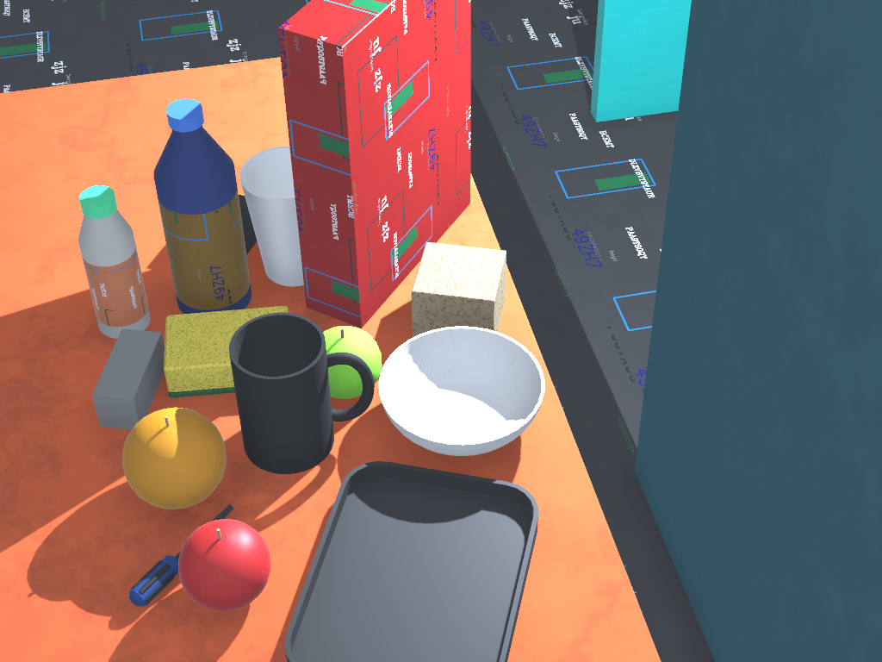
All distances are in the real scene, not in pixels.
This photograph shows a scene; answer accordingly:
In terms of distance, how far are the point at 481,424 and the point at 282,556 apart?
209 millimetres

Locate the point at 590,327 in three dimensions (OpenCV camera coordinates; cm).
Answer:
(26.6, -0.7, 256.8)

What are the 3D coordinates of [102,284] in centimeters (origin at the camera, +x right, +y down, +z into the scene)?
(-29.8, -4.1, 126.7)

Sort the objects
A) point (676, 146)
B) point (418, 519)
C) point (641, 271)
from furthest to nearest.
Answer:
point (641, 271) > point (676, 146) > point (418, 519)

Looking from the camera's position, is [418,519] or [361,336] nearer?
[418,519]

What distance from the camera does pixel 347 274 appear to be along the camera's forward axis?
4.194 ft

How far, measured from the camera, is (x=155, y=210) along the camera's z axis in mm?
1447

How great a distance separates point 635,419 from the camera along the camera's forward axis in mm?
2403

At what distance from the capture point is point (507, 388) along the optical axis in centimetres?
124.3

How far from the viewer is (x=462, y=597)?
1094 mm

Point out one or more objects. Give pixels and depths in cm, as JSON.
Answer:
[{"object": "block", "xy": [129, 378], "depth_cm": 121.8}, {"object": "box", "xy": [458, 288], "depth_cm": 126.7}]

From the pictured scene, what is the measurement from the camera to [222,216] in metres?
1.253

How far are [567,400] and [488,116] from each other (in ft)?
2.753

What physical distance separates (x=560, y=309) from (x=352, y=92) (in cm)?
148.6

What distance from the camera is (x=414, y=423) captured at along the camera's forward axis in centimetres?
122.0

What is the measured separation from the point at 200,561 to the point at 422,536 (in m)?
0.182

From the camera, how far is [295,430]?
3.795ft

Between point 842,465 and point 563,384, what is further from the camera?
point 563,384
